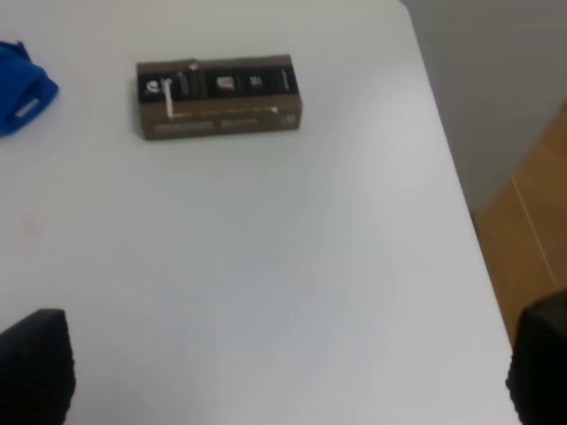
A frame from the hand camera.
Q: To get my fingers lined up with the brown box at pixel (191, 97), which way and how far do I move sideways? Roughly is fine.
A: 8 cm to the left
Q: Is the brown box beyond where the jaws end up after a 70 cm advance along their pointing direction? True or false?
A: false
